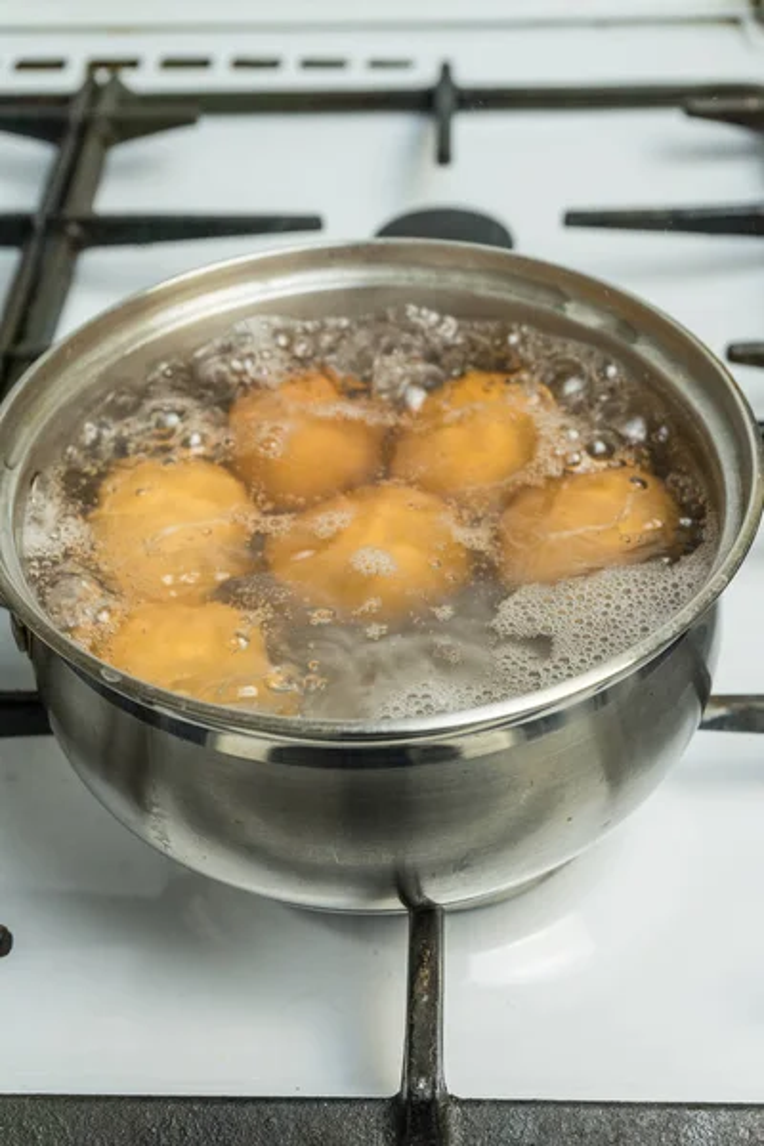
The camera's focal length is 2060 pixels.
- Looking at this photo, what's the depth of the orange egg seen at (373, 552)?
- Roughly 59.5 centimeters
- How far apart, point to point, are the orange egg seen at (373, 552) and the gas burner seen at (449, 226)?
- Roughly 20.0 centimeters
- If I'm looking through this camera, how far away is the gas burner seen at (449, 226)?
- Roughly 75.2 centimeters
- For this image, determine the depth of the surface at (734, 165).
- Roughly 79.9 centimeters
